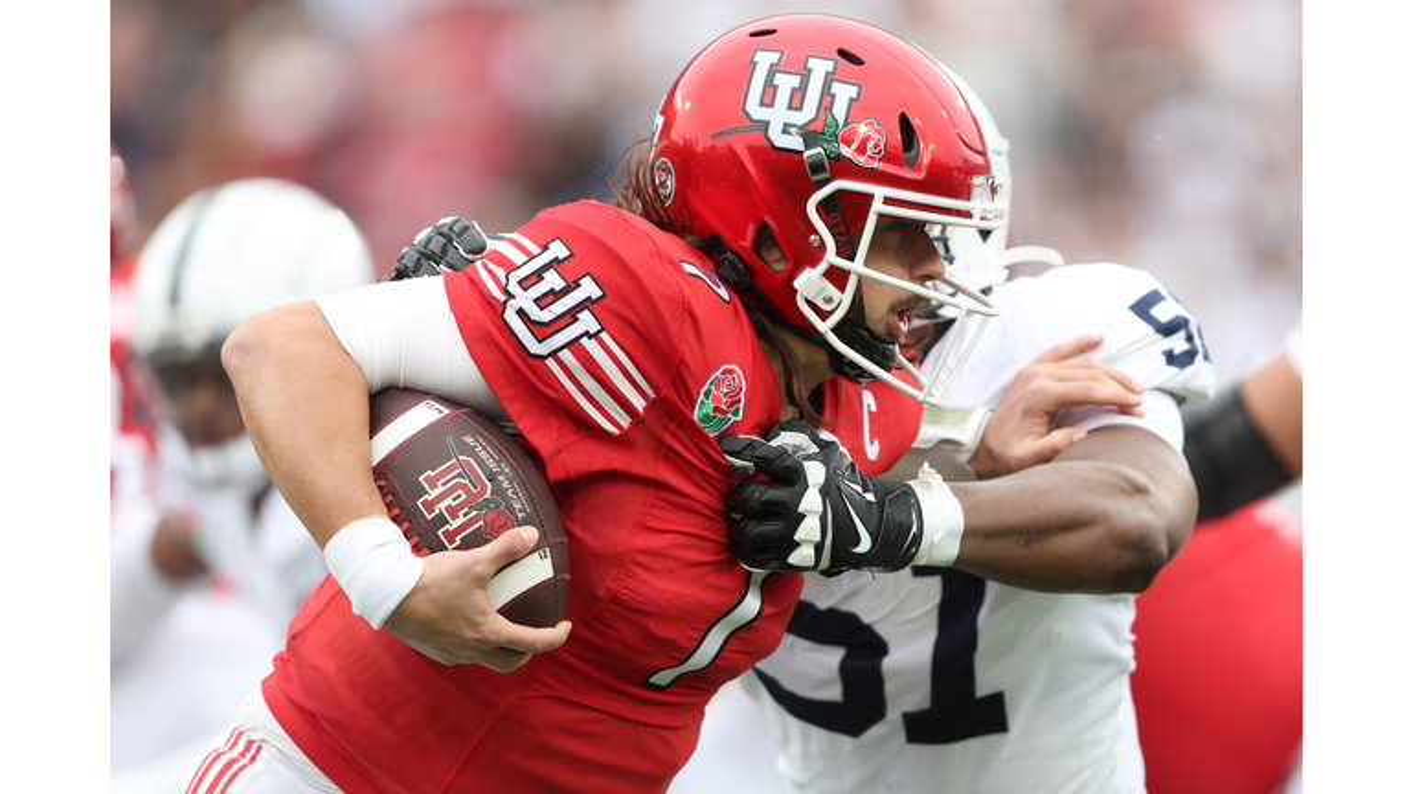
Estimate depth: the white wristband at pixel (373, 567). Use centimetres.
I'd say 112.2 cm.
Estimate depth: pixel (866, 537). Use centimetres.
I'd say 128.0 cm.
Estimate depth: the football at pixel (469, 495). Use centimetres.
I'd say 118.6 cm.
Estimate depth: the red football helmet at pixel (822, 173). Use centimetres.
I'd say 133.9 cm.
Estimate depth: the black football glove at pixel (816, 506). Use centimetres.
I'd say 125.4 cm.
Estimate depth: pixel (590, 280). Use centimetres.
I'd say 121.8 cm.
